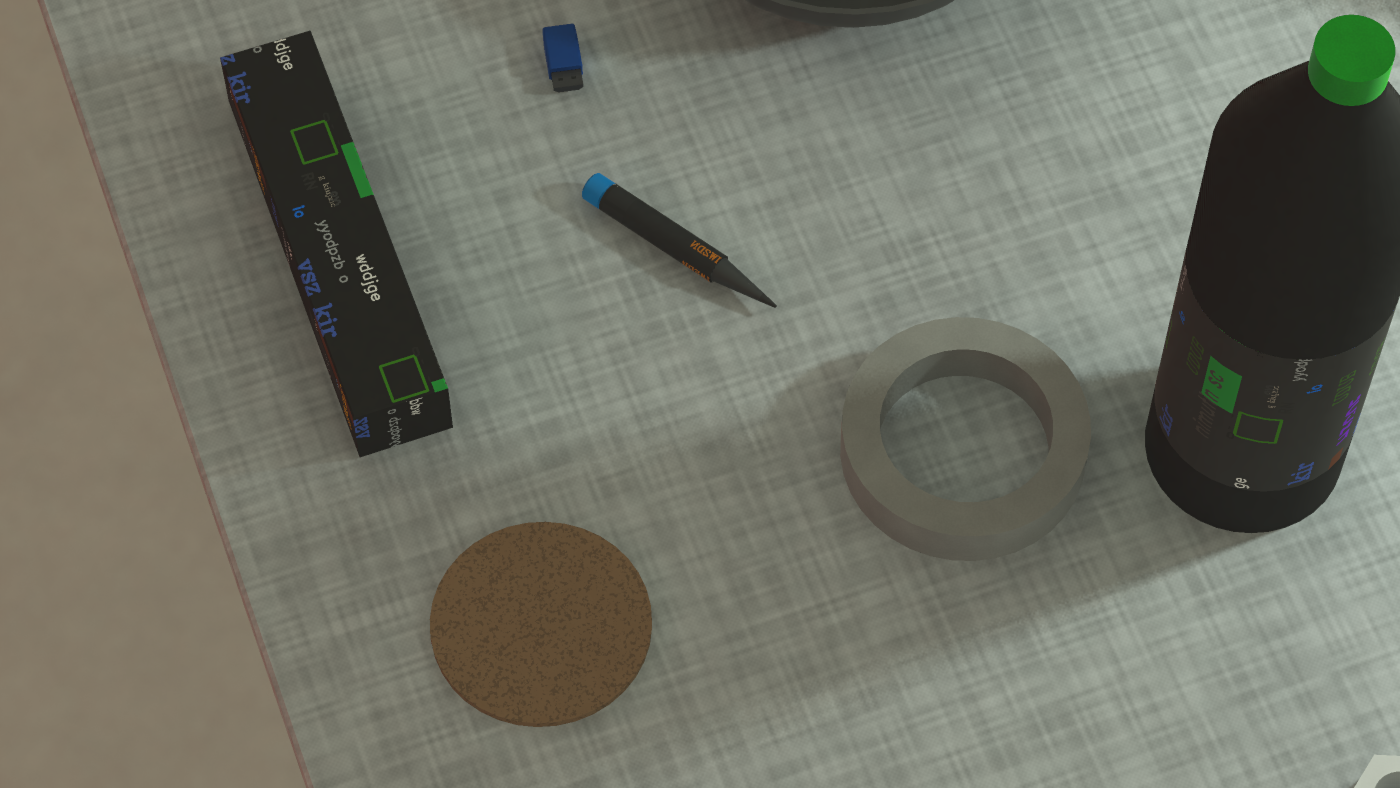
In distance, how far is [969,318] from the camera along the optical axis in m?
1.624

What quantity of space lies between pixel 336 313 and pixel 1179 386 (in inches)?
14.57

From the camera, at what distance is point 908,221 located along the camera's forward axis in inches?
66.02

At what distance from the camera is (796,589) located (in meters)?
1.587

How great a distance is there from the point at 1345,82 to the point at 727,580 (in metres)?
0.386

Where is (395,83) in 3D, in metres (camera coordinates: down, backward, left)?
(-0.145, -1.713, 0.143)

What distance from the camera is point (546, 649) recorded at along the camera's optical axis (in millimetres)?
1568

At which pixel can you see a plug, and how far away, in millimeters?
(563, 57), 1708 millimeters

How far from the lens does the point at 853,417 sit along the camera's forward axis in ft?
5.250

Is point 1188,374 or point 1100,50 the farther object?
point 1100,50

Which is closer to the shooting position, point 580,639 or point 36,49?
point 580,639

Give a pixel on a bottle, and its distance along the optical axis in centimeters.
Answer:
(1283, 288), 142.0 centimeters

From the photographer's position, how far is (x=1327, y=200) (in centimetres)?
138.2

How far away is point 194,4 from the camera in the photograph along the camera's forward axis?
5.691 feet

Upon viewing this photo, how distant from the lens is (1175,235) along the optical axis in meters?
1.673

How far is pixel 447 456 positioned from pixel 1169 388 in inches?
12.57

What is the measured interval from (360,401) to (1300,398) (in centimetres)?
40.4

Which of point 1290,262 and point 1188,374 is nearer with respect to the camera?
point 1290,262

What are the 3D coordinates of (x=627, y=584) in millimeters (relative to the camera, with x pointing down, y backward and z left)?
(82, -1583, 31)
